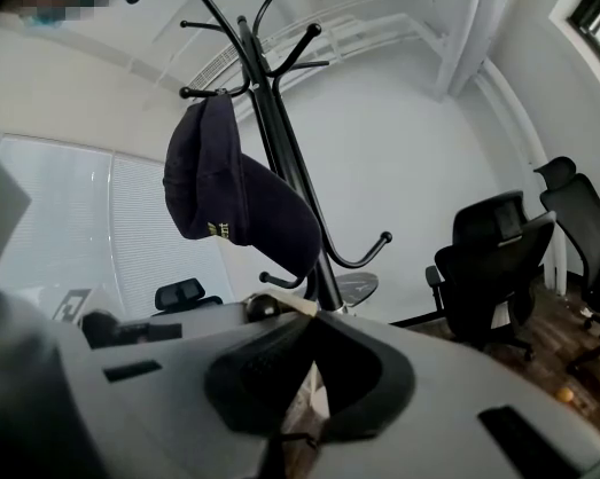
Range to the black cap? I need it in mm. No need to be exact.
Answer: Approx. 155mm
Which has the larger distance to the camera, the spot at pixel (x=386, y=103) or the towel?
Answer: Not visible
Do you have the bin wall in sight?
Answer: Nope
